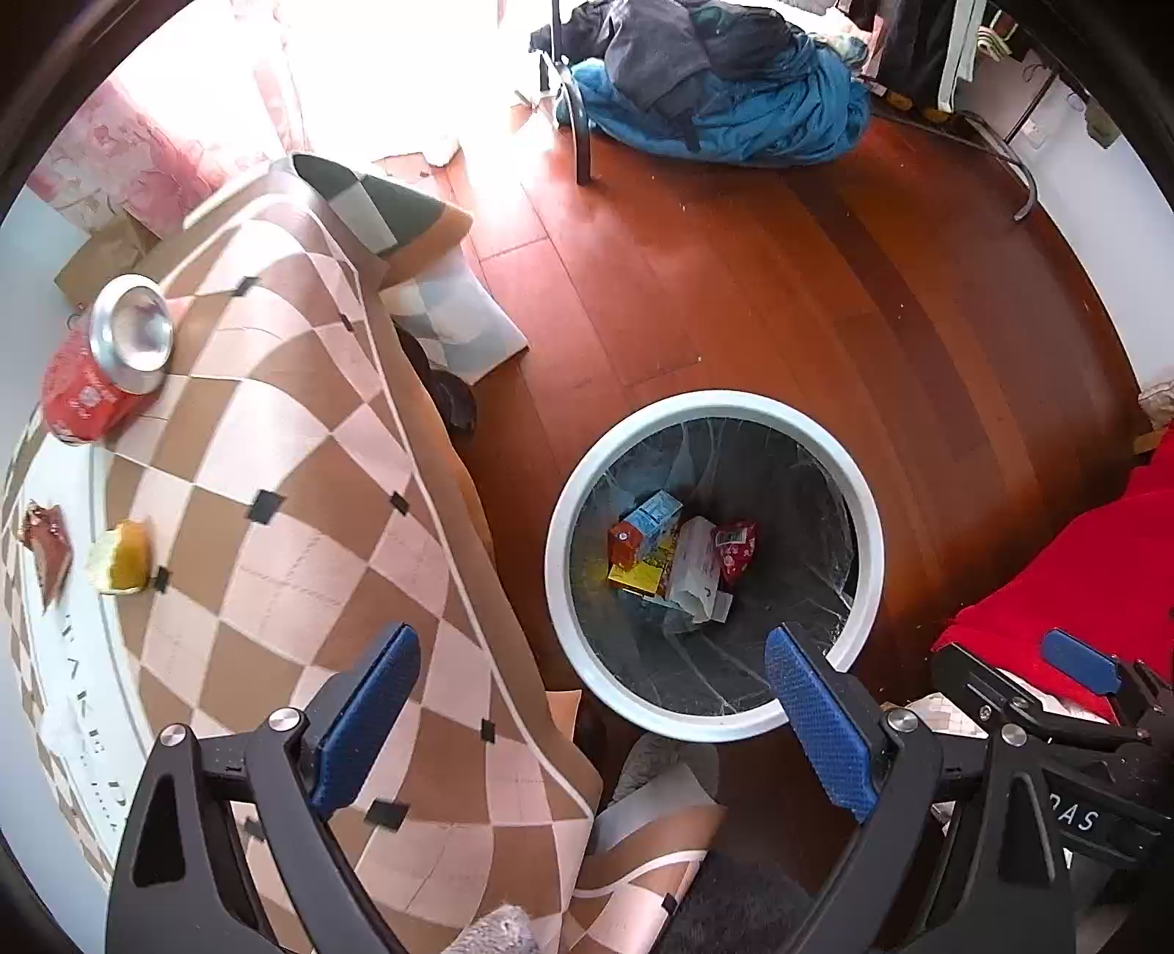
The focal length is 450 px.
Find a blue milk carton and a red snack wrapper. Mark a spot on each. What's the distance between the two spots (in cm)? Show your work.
Blue milk carton: pixel (645, 525), depth ~ 47.2 cm
Red snack wrapper: pixel (737, 547), depth ~ 45.8 cm
Gap in the image plane ~ 10.1 cm
Depth gap = 47.2 - 45.8 = 1.4 cm
Straight-line distance = sqrt(gap in the image plane**2 + depth gap**2) = sqrt(10.1**2 + 1.4**2) = 10.2 cm
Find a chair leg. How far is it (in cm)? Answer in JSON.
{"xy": [580, 140], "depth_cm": 57.0}
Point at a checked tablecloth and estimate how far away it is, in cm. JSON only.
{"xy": [293, 456], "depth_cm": 14.9}
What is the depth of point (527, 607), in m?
0.56
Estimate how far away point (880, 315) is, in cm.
60.0
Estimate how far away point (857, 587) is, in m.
0.29
